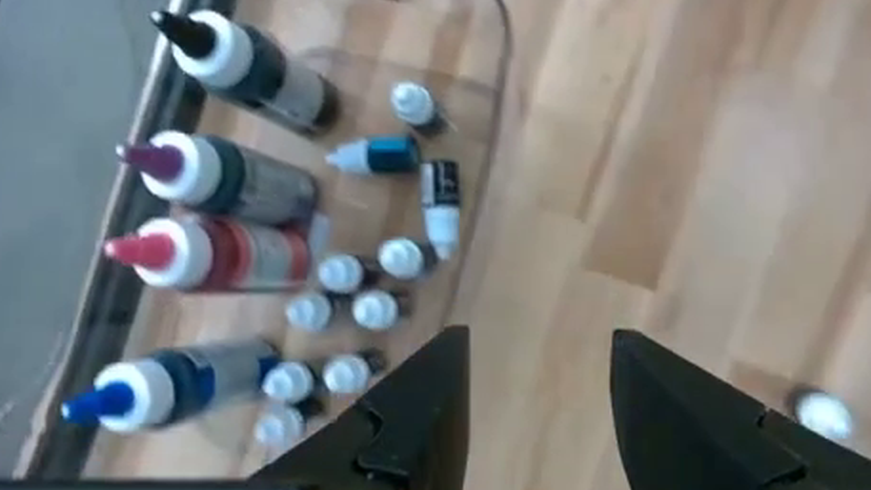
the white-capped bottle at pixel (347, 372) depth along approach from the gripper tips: 158 mm
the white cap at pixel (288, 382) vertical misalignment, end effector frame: 101 mm down
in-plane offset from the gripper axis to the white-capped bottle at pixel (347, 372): 80 mm left and 97 mm down
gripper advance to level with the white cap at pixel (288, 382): 156 mm
